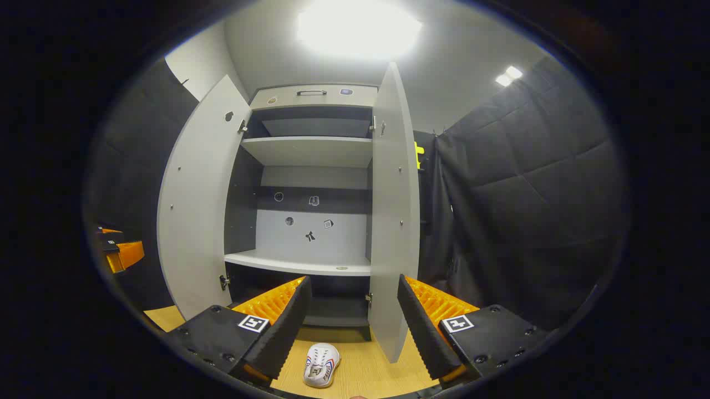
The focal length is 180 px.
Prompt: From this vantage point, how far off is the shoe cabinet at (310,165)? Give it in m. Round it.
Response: 0.75

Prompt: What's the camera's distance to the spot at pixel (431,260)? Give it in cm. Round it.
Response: 101

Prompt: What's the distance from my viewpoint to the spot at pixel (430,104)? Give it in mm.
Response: 1217

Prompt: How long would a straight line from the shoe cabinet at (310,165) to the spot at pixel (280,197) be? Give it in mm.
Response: 203

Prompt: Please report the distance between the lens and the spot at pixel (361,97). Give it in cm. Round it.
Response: 54

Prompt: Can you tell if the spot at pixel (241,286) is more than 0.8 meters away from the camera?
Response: No.

